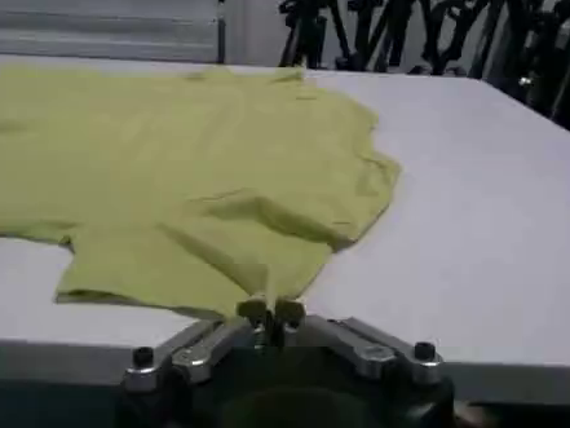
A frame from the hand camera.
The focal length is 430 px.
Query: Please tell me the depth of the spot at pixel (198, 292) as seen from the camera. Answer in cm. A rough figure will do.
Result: Around 24 cm.
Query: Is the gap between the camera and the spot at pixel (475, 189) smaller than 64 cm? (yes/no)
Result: yes
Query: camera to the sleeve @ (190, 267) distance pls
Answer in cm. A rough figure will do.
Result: 26 cm, roughly.
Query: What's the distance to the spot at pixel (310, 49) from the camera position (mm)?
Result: 1157 mm from the camera.
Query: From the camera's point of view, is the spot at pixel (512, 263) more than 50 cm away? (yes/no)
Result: no
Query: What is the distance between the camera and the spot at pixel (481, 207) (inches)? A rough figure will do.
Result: About 14 in from the camera.
